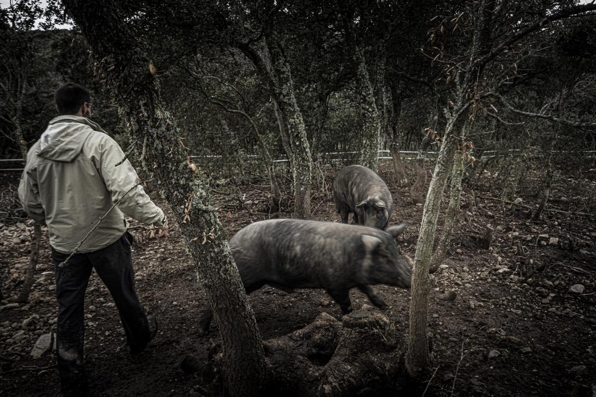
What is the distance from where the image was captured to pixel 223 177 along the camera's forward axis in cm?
948

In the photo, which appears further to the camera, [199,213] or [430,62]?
[430,62]

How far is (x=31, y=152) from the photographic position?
2617mm

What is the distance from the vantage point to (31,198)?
8.87 ft

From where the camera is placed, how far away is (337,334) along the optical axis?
114 inches

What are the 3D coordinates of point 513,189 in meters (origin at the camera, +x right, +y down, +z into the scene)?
(5.15, -0.22, 7.27)

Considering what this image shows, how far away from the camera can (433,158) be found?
9484 millimetres

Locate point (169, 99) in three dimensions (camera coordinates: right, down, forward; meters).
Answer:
(-3.19, -2.46, 7.55)

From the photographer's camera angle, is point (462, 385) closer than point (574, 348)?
Yes

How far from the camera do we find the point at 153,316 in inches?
138

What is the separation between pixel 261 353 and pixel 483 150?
8.72 meters

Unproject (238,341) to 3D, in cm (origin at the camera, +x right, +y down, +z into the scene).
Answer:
(-45, 109, 231)

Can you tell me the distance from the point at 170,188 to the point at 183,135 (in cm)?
41

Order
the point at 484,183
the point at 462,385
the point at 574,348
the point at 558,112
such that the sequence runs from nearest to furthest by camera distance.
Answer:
the point at 462,385, the point at 574,348, the point at 558,112, the point at 484,183

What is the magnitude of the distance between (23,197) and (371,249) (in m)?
3.45

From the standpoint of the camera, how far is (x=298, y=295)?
14.4ft

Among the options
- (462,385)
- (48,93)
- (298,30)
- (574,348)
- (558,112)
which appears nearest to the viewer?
(462,385)

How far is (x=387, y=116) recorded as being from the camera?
1437cm

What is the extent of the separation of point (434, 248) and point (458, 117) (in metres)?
3.79

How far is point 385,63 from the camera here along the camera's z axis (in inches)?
376

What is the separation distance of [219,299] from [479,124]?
10.6m

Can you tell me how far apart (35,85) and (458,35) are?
13.2 meters

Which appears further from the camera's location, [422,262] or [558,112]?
[558,112]
